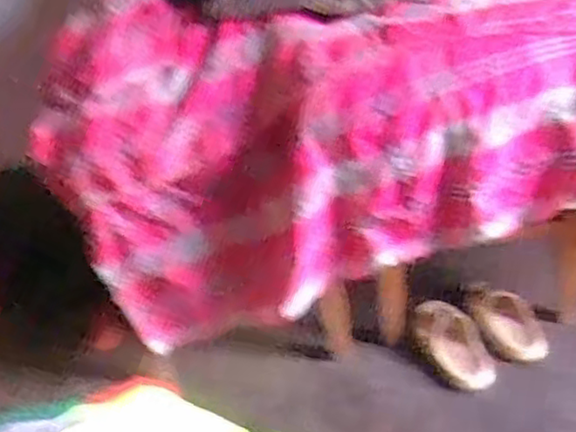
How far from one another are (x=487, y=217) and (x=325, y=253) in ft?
0.832

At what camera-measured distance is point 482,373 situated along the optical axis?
1.170m

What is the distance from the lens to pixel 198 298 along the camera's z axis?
1188 millimetres

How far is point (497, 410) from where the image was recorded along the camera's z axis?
1151 millimetres

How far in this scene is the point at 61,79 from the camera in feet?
3.535

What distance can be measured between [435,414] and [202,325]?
425mm

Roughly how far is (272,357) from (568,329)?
557 millimetres

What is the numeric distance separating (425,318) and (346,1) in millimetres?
583

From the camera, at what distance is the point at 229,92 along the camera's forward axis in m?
1.002

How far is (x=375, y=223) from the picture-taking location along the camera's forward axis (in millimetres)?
1028

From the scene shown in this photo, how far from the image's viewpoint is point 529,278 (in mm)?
1294

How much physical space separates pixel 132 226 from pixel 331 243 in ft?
1.048

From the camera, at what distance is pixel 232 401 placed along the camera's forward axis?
4.079ft

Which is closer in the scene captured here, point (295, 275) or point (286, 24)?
point (286, 24)

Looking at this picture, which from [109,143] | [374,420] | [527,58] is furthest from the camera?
[374,420]

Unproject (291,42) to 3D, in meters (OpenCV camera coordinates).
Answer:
(0.005, -0.239, 0.960)

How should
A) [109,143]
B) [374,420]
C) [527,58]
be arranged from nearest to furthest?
[527,58], [109,143], [374,420]

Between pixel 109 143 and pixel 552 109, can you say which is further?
pixel 109 143

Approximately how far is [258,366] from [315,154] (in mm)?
433

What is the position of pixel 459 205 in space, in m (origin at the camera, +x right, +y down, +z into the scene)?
(0.250, -0.015, 0.996)

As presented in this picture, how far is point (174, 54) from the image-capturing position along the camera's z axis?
1.078 meters

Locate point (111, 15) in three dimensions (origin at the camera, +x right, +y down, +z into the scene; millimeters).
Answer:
(-273, -313, 1115)

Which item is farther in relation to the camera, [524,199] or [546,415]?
[546,415]
